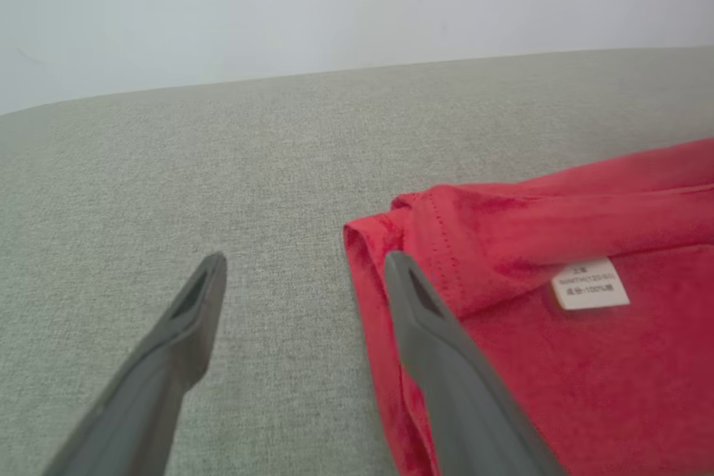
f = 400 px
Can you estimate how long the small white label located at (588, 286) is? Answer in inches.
1.1
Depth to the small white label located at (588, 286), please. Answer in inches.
6.1
